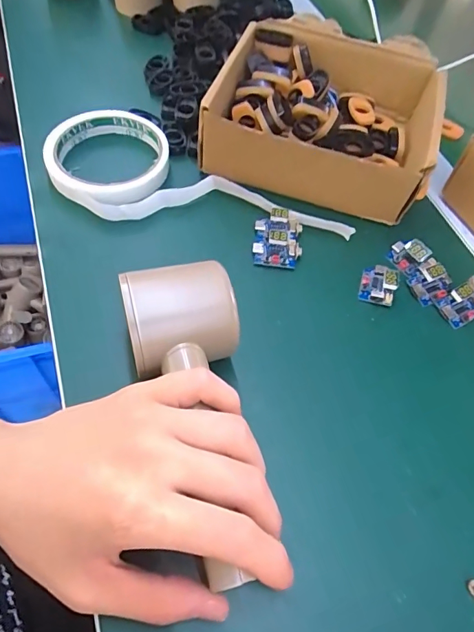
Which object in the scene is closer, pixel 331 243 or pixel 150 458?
pixel 150 458

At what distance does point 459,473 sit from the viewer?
0.24 metres

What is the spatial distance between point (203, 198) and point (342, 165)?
10.4cm

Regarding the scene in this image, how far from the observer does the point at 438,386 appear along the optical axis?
0.27m

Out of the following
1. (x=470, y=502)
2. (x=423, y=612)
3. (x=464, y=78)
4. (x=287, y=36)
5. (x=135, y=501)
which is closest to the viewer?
(x=135, y=501)

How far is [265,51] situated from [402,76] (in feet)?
0.40

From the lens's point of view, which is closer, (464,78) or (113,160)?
(113,160)

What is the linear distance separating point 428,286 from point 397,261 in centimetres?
2.7

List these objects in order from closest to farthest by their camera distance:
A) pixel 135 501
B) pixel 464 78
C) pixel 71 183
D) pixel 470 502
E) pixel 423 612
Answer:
pixel 135 501 < pixel 423 612 < pixel 470 502 < pixel 71 183 < pixel 464 78

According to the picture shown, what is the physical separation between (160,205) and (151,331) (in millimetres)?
129

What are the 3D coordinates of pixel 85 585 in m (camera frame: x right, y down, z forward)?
(-0.063, 0.112, 0.183)

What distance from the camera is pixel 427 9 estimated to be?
1.16 meters

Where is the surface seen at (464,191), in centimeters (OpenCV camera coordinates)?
(17.1, -9.4, 33.1)

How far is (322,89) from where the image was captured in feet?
1.24

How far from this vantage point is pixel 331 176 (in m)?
0.31

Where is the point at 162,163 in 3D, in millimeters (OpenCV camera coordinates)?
(-57, -116, 332)

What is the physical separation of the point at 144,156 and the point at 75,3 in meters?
0.23

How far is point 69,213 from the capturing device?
1.054 ft

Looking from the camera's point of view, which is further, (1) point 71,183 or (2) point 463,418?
(1) point 71,183

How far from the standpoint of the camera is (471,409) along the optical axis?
0.26 metres

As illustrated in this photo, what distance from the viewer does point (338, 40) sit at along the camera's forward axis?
37.3cm

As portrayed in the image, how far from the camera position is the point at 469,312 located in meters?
0.30
